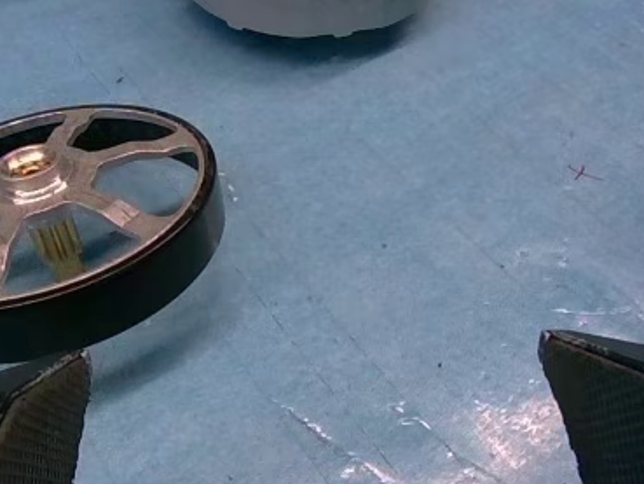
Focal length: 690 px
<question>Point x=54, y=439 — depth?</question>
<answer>That's 8.5 centimetres.</answer>
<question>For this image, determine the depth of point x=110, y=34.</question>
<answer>24.2 centimetres or so.</answer>
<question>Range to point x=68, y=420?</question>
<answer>9.2 centimetres or so.</answer>
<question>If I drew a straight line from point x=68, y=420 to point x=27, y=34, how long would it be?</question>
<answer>18.9 centimetres or so.</answer>
